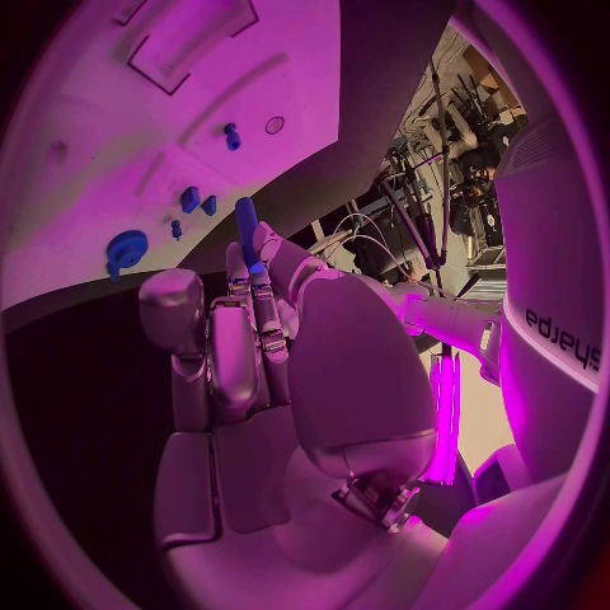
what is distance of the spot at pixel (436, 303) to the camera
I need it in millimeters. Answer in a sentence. The spot at pixel (436, 303) is at a depth of 355 mm.
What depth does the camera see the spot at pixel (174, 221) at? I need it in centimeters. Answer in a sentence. The z-distance from the camera to the spot at pixel (174, 221) is 18.6 cm.
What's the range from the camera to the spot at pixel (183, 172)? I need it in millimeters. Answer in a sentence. Relative to the camera, the spot at pixel (183, 172) sits at a depth of 138 mm.
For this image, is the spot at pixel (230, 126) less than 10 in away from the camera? Yes.
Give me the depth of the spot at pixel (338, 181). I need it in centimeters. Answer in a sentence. Looking through the camera, the spot at pixel (338, 181) is about 38.9 cm away.
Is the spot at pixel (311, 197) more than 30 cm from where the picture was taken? Yes.
